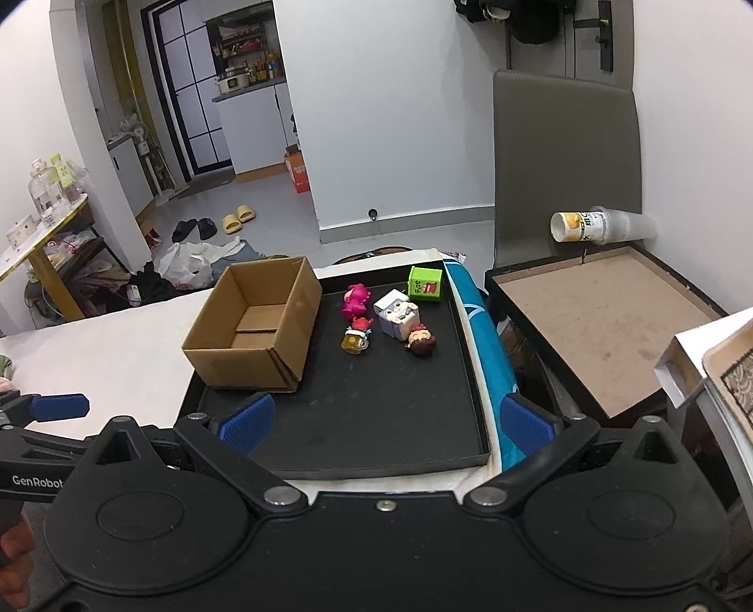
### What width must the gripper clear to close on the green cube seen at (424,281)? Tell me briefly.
Best guess: 5.2 centimeters.

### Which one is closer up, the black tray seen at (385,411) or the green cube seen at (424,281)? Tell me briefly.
The black tray is closer to the camera.

